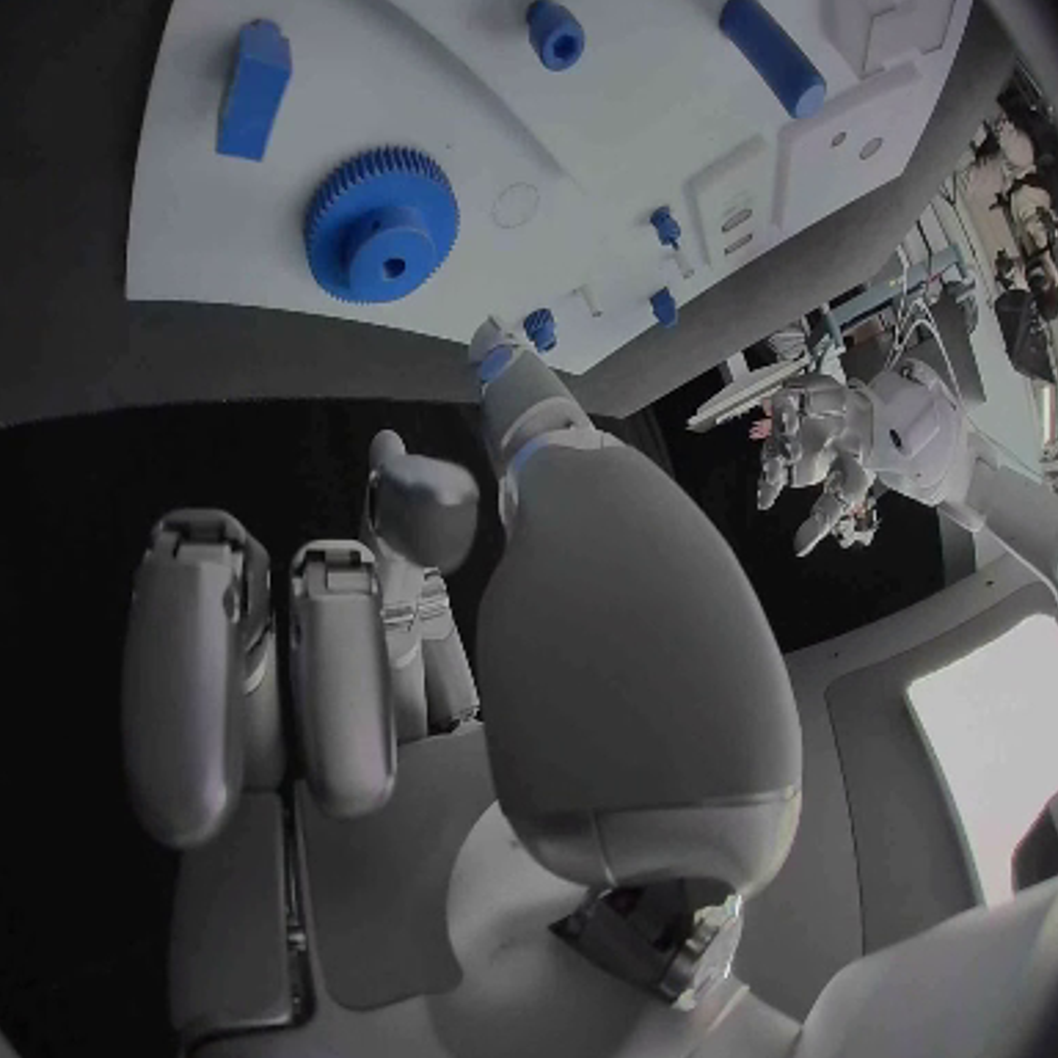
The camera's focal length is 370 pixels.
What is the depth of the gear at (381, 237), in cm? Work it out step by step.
Actual size ≈ 4.6 cm
Edges: (381, 150), (381, 301)
Apparent size = 301 - 150 = 151 px
Distance = focal length × actual size / apparent size = 370 × 4.6 / 151 = 11.3 cm
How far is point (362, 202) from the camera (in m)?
0.10
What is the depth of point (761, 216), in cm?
18.6
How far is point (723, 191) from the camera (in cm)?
15.5
